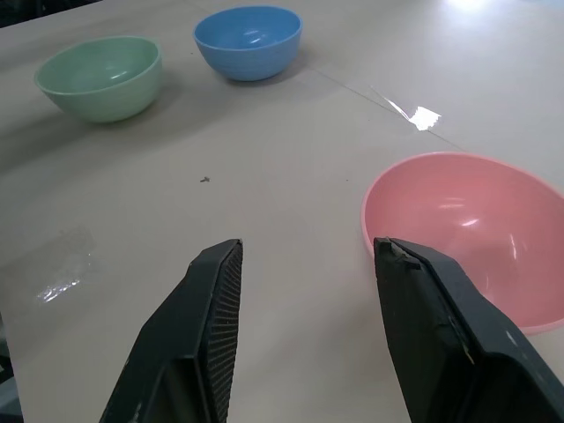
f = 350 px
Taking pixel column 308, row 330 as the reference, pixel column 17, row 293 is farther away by 3.9 centimeters.
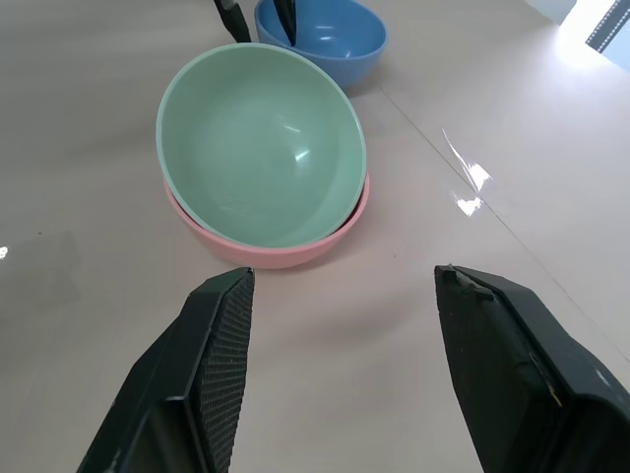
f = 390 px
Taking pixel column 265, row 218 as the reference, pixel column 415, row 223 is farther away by 4.2 centimeters.
